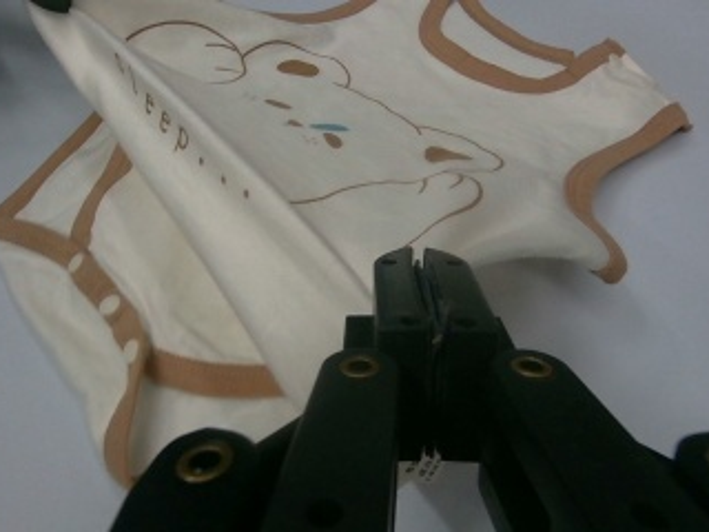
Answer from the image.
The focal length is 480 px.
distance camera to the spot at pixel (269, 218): 150 millimeters
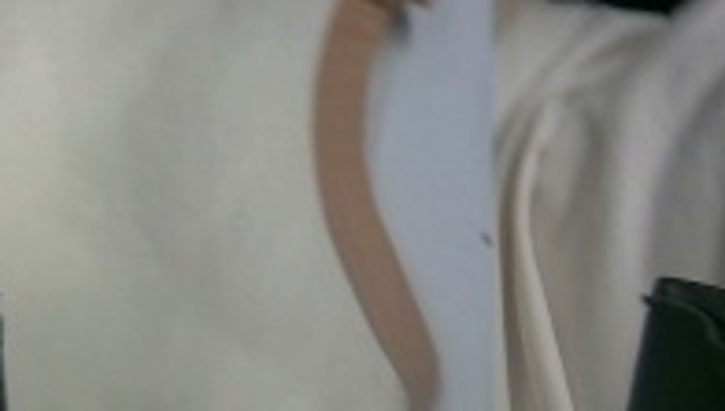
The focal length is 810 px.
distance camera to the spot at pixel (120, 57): 191 millimeters
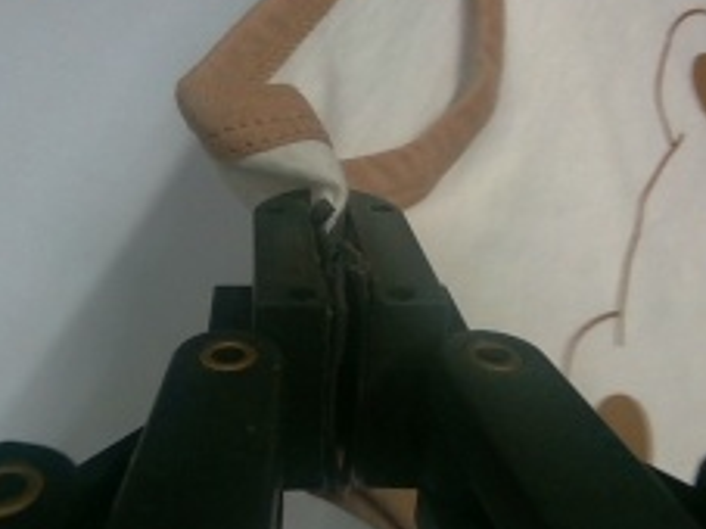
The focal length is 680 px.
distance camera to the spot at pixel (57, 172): 252 millimeters
